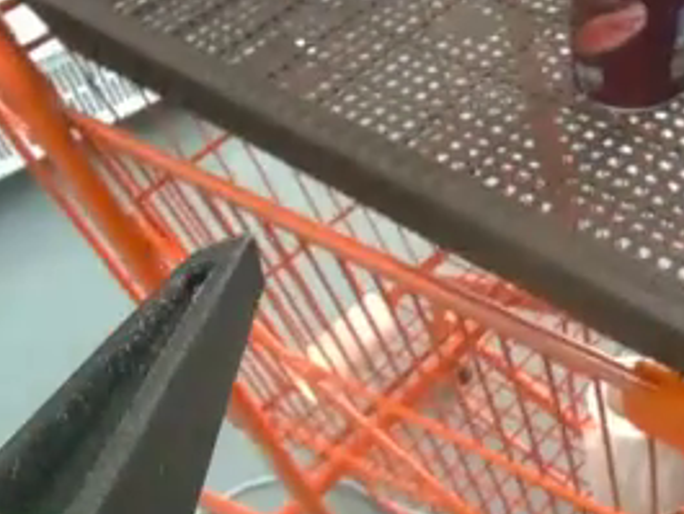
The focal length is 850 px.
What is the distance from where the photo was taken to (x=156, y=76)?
0.428 metres

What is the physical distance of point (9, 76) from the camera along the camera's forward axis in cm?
48.9

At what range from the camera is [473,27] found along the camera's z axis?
1.664 ft

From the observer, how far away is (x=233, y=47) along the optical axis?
1.756 ft

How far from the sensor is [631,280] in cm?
26.0

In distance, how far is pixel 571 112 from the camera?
434 millimetres

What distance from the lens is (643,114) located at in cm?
42.1

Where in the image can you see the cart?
(471, 453)

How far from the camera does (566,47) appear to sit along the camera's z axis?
1.560 ft

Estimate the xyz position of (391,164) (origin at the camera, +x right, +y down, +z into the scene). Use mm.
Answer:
(20, -35, 327)

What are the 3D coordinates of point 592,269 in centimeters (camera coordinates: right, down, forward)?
(8.2, 0.4, 26.9)
